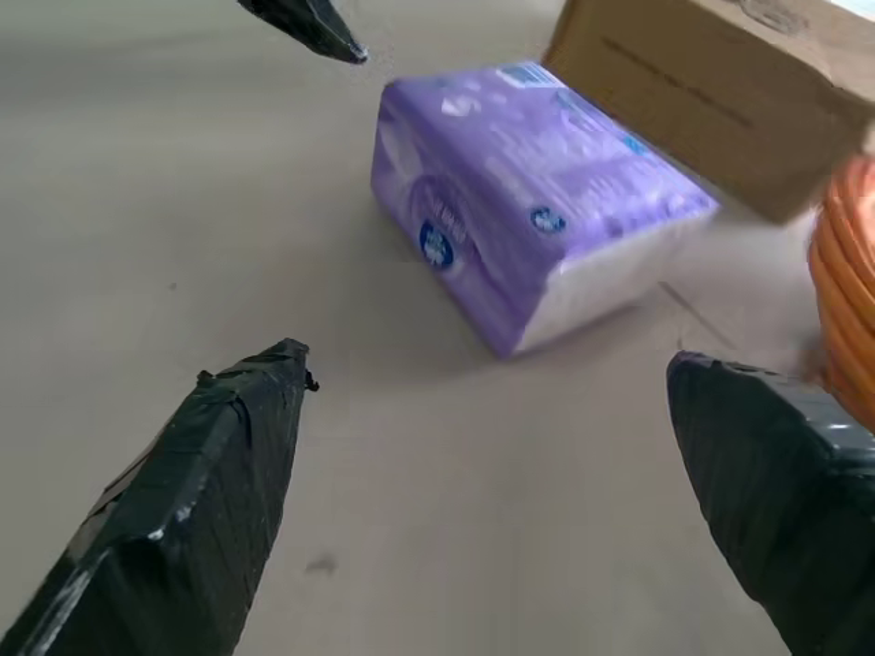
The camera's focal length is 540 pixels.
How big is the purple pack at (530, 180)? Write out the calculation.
True span ~ 12.5 cm
Edges: (448, 73), (625, 303)
Span in pixels = sqrt((625 - 448)**2 + (303 - 73)**2) = 290 px
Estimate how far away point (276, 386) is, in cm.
8.3
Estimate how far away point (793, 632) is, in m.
0.066
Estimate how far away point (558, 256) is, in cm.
17.9
